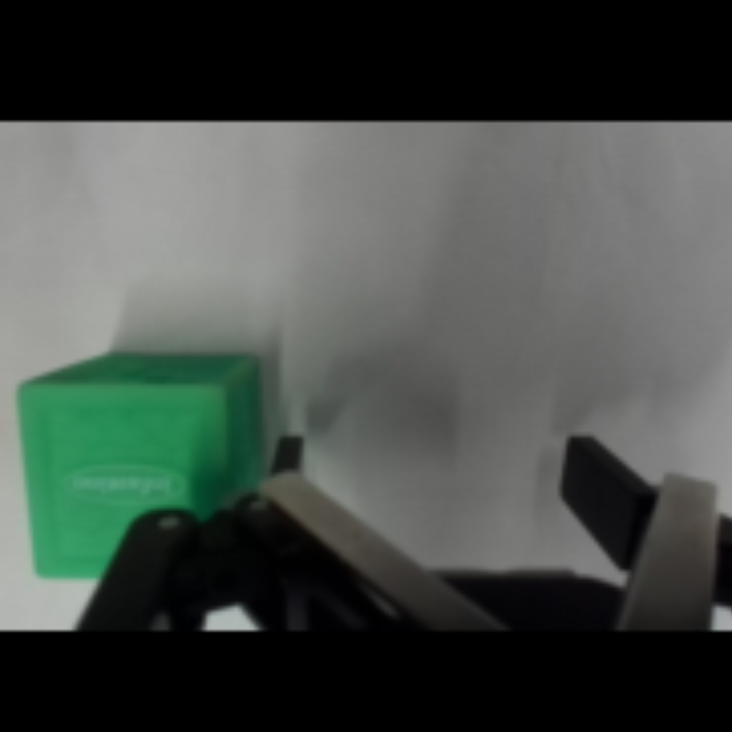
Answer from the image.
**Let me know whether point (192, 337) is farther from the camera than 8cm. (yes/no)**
Yes.

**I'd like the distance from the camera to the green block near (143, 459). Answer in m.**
0.121m.

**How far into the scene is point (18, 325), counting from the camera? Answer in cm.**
16.4cm.

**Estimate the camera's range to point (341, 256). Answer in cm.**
16.7cm.

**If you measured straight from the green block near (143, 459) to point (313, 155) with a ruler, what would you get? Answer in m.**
0.109m.

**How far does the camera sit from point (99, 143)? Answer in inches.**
6.2in.

